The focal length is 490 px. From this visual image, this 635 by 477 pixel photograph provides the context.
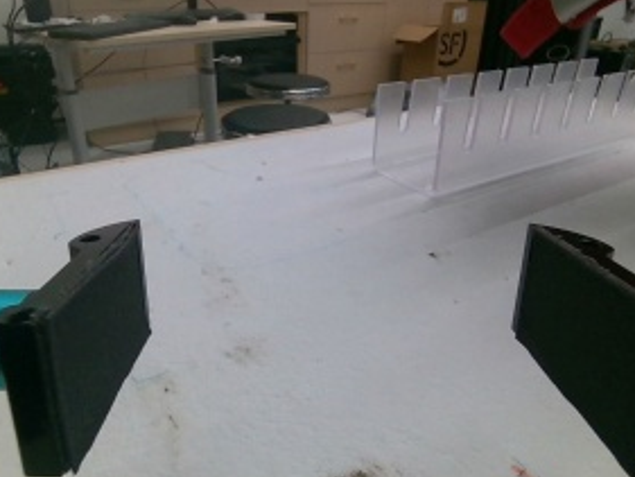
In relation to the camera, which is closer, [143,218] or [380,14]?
[143,218]

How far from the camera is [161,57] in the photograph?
222.9cm

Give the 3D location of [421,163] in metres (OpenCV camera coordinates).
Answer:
(0.084, -0.061, 0.407)

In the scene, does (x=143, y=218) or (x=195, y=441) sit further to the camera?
(x=143, y=218)

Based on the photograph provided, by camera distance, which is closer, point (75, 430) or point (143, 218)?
point (75, 430)

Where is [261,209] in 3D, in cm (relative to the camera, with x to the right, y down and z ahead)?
(-3.8, -2.0, 32.8)

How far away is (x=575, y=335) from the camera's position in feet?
0.287

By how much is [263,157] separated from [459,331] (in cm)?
25.5

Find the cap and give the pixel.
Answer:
[554,23]

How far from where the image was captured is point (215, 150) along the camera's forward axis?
0.437 metres

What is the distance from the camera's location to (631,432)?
7.5 centimetres

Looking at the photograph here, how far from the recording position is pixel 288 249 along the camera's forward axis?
0.282m

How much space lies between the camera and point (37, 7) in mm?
1477

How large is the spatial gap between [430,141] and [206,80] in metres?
1.759

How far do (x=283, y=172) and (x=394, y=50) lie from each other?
301.1 centimetres

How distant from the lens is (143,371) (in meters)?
0.192

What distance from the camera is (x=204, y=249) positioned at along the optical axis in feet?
0.914

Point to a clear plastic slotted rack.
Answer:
(514, 118)

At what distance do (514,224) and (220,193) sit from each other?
0.199 meters
